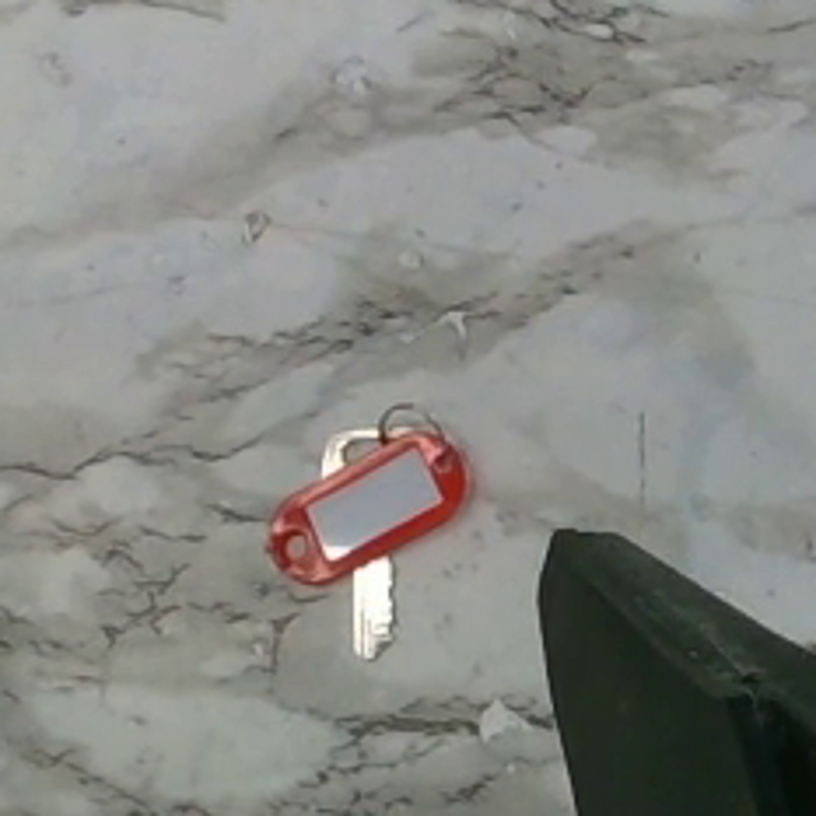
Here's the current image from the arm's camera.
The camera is thirty centimetres above the tabletop.
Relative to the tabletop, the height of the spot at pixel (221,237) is zero centimetres.
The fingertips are seventeen centimetres off the tabletop.
